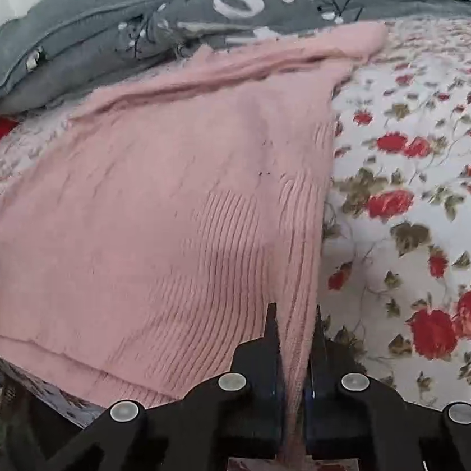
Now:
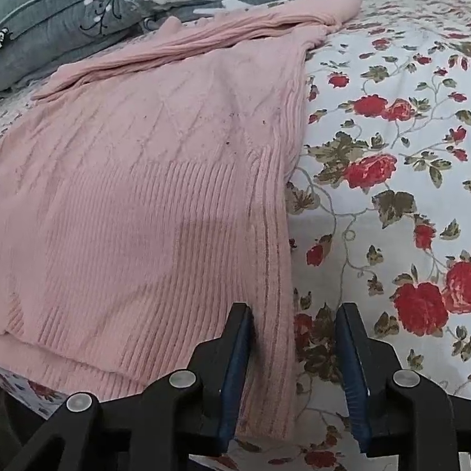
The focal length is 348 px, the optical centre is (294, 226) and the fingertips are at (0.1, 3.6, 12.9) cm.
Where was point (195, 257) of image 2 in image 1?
[226, 283]
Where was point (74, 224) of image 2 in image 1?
[110, 246]
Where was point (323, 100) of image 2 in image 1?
[348, 137]
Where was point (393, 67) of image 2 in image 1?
[414, 105]
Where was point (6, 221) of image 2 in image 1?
[41, 238]
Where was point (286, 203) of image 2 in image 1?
[312, 235]
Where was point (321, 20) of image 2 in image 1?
[348, 54]
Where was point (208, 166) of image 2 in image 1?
[239, 196]
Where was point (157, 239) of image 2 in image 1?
[190, 265]
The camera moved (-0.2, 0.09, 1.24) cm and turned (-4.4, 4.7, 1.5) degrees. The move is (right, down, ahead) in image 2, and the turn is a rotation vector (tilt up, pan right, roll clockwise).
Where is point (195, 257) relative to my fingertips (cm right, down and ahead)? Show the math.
Match in image 1: (226, 283)
Lens distortion: small
With the camera's turn undone = (226, 283) rotated by (4.4, -4.7, -1.5) degrees = (198, 259)
Shift in x = 198 − 195 = 3 px, too small to triangulate
Depth ≈ 13.5 cm
Right of the camera = (x − centre x) × depth / focal length = (195 − 294) × 13.5 / 348 = -3.8 cm
Down from the camera = (y − centre y) × depth / focal length = (257 − 226) × 13.5 / 348 = 1.2 cm
Offset = (right, down, depth) − fingertips = (-3.8, 1.2, 13.5) − (0.1, 3.6, 12.9) = (-3.9, -2.4, 0.6) cm
Between the fingers? no
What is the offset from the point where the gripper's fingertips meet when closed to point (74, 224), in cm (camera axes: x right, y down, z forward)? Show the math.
Match in image 1: (110, 246)
Lens distortion: too large to triangulate
Depth ≈ 15.5 cm
Right of the camera ≈ -11.4 cm
Down from the camera ≈ -0.1 cm
Offset = (right, down, depth) − fingertips = (-11.4, -0.1, 15.5) − (0.1, 3.6, 12.9) = (-11.5, -3.7, 2.6) cm
Between the fingers? no
